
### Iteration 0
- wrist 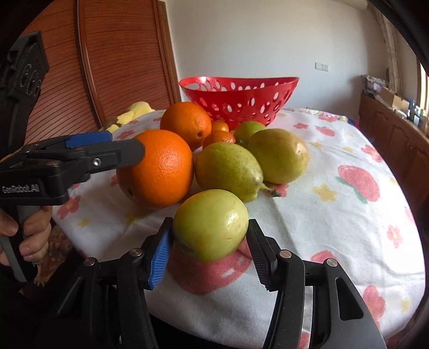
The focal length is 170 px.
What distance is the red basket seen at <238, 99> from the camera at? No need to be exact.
0.22 m
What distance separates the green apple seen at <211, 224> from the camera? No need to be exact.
0.09 m

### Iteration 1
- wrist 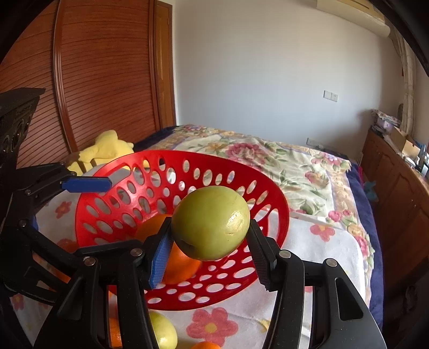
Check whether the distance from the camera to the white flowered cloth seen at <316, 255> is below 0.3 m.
yes
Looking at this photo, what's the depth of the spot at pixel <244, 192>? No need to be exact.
0.23 m
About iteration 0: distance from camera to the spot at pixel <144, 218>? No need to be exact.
0.16 m
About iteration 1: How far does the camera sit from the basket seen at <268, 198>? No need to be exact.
0.19 m
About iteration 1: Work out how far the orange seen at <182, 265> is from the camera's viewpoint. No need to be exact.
0.14 m
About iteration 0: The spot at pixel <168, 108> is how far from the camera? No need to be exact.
0.23 m
